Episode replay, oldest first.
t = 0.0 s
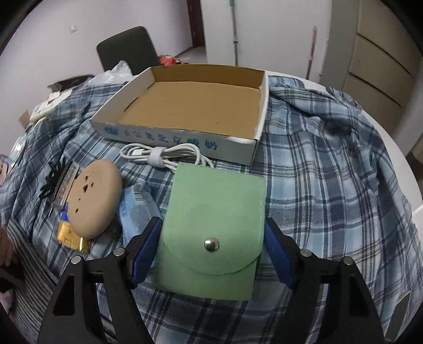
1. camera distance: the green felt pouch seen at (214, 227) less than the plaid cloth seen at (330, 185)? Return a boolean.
true
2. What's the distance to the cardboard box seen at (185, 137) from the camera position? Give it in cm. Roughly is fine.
16
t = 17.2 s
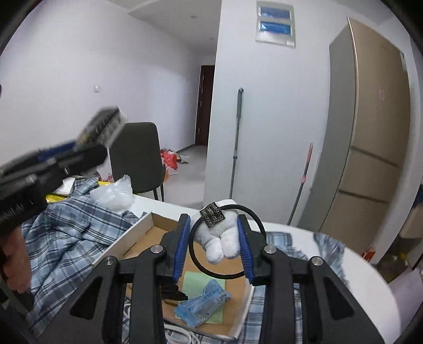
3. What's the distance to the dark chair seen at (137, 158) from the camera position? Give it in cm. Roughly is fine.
101
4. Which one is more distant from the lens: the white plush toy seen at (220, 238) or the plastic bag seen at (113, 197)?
plastic bag
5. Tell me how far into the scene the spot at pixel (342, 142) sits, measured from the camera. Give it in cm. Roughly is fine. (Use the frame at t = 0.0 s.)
17
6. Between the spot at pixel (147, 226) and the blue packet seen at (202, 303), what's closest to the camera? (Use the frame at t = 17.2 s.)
blue packet seen at (202, 303)
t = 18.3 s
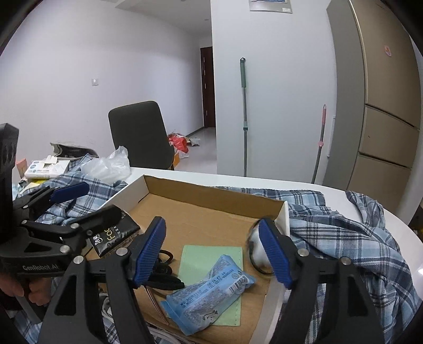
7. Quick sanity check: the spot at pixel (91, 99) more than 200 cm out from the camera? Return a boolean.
false
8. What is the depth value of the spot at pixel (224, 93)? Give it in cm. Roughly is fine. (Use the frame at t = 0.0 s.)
25
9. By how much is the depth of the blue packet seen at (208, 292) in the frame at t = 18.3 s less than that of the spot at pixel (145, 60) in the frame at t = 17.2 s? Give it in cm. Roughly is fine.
166
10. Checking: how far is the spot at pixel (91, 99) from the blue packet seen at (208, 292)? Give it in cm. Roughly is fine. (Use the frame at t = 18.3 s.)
191
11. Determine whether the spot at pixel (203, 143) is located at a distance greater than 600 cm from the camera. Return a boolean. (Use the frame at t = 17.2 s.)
false
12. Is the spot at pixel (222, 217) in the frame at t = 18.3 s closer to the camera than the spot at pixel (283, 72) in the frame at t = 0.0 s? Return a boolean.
true
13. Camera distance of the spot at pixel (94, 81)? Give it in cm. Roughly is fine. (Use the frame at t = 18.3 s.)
118
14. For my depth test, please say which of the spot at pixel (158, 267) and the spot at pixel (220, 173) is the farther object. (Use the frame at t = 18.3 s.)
spot at pixel (220, 173)
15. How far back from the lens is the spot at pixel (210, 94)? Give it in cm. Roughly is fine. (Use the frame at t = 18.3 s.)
363
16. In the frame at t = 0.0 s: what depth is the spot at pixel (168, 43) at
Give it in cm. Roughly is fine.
222
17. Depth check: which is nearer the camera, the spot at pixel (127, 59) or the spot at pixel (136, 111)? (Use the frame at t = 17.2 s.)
spot at pixel (127, 59)
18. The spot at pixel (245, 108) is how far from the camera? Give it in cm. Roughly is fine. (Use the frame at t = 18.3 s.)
111
